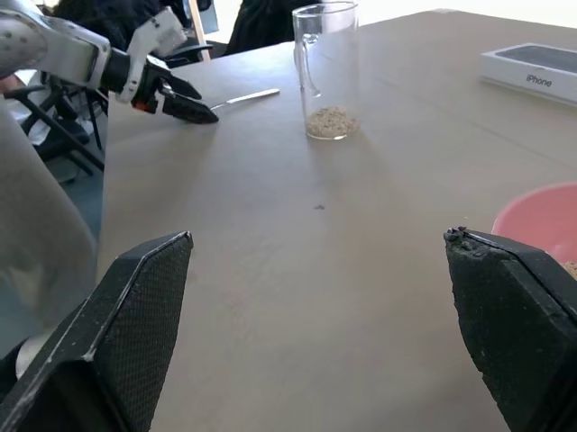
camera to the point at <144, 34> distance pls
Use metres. Approximately 0.436 metres.
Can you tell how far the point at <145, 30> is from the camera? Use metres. Approximately 0.436 metres.
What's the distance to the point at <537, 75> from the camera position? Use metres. Approximately 0.402 metres.
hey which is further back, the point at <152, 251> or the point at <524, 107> The point at <524, 107>.
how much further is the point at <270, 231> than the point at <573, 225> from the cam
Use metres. Approximately 0.079 metres.
